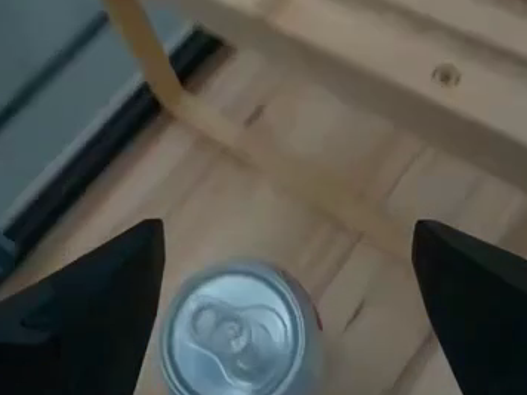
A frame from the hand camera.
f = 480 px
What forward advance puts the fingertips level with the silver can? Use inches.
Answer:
1.5 inches.
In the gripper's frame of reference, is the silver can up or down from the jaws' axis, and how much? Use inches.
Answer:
2.3 inches down.
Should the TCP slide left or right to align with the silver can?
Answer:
Left.
